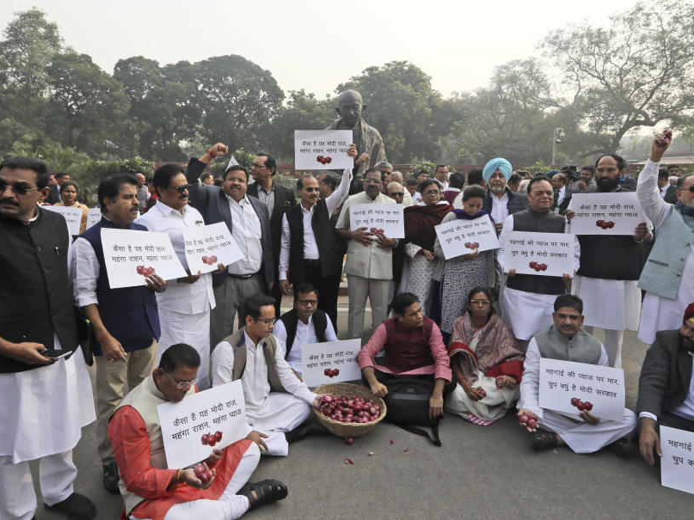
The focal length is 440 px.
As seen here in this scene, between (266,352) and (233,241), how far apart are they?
938 millimetres

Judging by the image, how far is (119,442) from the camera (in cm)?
226

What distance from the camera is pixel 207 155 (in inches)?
150

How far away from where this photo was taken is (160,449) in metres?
2.43

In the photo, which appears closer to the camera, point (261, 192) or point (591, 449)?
point (591, 449)

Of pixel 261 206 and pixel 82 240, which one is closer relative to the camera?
pixel 82 240

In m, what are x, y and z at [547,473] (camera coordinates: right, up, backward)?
(1.38, -1.47, -2.93)

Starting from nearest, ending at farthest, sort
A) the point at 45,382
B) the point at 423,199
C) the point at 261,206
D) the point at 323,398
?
the point at 45,382 < the point at 323,398 < the point at 261,206 < the point at 423,199

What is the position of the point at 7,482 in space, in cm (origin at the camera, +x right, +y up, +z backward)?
(-176, -115, -235)

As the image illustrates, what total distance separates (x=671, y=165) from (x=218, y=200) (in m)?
10.5

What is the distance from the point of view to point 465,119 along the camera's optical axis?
136ft

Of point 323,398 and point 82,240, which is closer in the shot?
point 82,240

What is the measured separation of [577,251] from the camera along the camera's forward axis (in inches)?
155

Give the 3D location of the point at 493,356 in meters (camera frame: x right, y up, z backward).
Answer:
(1.32, -0.87, -3.87)

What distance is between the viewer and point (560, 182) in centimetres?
847

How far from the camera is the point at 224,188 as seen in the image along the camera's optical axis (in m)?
4.05

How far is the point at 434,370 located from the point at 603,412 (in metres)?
1.30

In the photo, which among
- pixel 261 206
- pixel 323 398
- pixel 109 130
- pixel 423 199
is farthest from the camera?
pixel 109 130

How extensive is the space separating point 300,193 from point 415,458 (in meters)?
2.75

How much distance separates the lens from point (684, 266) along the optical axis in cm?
348

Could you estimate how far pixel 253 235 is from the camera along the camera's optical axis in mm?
4079

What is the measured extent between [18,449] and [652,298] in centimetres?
455

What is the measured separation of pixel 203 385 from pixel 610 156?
4229 mm
